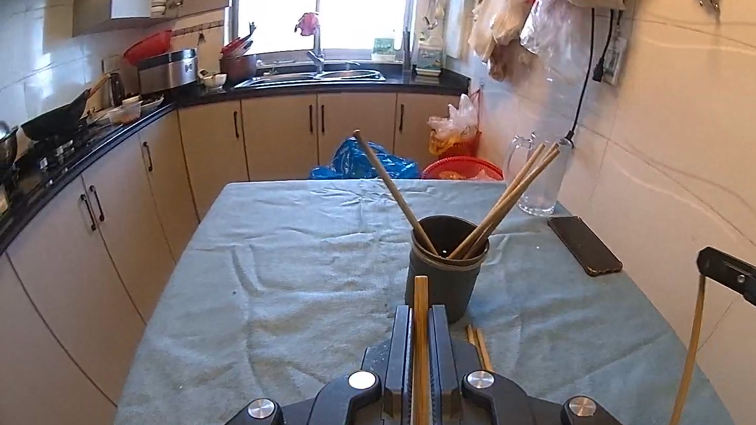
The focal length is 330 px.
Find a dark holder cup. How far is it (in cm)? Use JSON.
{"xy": [451, 280], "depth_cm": 32.4}
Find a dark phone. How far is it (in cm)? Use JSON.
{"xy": [597, 258], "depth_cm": 49.9}
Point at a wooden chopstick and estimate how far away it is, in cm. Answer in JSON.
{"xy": [419, 230], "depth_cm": 33.5}
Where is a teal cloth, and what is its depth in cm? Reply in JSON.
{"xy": [289, 278], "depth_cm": 40.0}
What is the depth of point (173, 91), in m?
1.126
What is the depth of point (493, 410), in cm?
6.5
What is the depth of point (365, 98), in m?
1.408
